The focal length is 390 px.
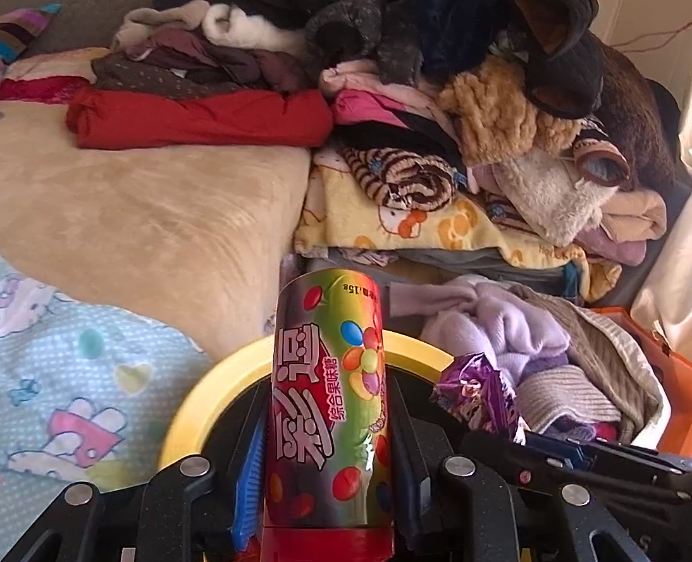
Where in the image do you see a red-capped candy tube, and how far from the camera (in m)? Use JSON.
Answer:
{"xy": [327, 398], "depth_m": 0.093}

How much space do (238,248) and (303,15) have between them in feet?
1.842

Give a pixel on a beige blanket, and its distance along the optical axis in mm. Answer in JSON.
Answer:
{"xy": [102, 215], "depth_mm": 411}

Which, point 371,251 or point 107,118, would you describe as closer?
point 107,118

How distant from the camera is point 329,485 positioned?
0.270 ft

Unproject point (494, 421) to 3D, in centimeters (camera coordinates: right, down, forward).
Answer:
(7.3, 6.7, 17.0)

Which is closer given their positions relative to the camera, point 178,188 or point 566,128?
point 178,188

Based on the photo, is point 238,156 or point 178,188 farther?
point 238,156

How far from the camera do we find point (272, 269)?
0.606m

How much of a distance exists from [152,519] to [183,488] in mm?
11

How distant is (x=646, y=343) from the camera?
676 millimetres

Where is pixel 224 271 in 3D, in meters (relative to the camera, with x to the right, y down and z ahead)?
(-0.132, -0.011, 0.411)

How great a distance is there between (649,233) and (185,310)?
37.21 inches

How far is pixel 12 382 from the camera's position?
194 mm

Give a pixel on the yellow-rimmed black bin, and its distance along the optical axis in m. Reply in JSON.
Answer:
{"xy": [189, 405], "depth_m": 0.215}

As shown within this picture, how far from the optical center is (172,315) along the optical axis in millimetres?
324

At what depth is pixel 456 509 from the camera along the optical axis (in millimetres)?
69

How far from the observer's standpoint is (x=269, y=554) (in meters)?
0.077

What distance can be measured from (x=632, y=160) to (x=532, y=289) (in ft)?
1.267

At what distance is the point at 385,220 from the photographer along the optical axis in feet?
2.492
